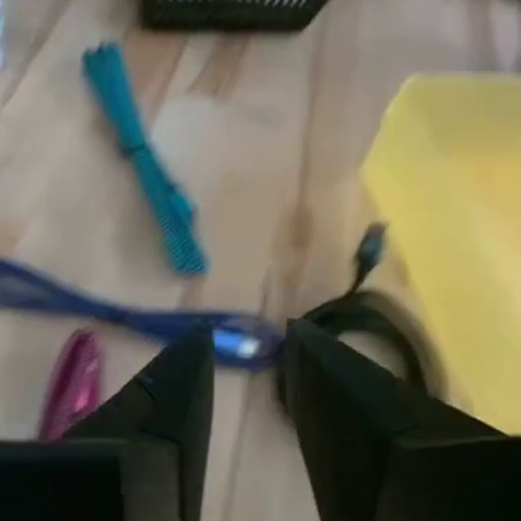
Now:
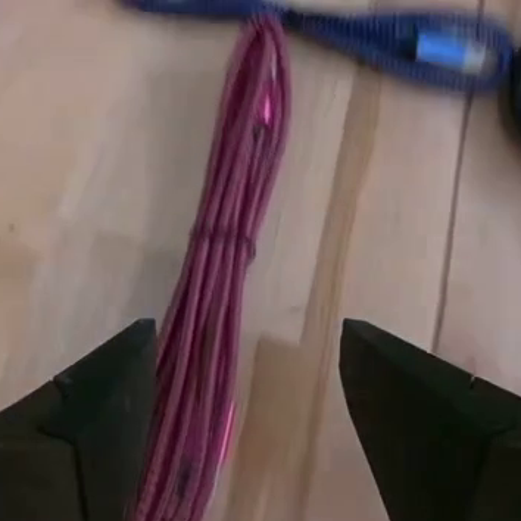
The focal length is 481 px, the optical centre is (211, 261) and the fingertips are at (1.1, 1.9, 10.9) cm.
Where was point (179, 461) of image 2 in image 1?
out of view
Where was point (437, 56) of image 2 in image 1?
[226, 345]
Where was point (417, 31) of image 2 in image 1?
[212, 328]
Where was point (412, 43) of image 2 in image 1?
[207, 337]
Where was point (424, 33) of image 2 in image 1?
[217, 330]
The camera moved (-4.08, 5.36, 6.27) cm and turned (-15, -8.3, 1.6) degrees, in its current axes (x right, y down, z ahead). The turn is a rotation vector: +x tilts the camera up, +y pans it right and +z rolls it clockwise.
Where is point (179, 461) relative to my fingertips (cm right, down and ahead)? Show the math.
In image 1: out of view, so can't triangulate
Estimated depth ≈ 13.7 cm
Right of the camera = (x - centre x) · depth / focal length = (179 - 211) · 13.7 / 481 = -0.9 cm
Down from the camera = (y - centre y) · depth / focal length = (461 - 261) · 13.7 / 481 = 5.7 cm
Offset = (right, down, depth) - fingertips = (-0.9, 5.7, 13.7) - (1.1, 1.9, 10.9) = (-2.0, 3.8, 2.8) cm
Is that point where the fingertips would close? no
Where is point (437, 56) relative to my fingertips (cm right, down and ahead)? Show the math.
In image 1: (226, 345)
Lens distortion: small
With the camera's turn undone = (226, 345) rotated by (15, 8.3, -1.6) degrees = (297, 217)
Parallax in y = 217 - 56 = 161 px
Pixels from centre = 217 - 261 = -44 px
Depth = (focal length · move down - pixels from centre · move ahead) / parallax = (481 · 5.36 - (-44) · 6.27) / 161 = (2578.16 - (-275.88)) / 161 = 2854.04 / 161 = 17.7 cm
Right of the camera ≈ 8.5 cm
Down from the camera ≈ -7.7 cm
Offset = (right, down, depth) - fingertips = (8.5, -7.7, 17.7) - (1.1, 1.9, 10.9) = (7.4, -9.6, 6.8) cm
Is that point where the fingertips would close? no
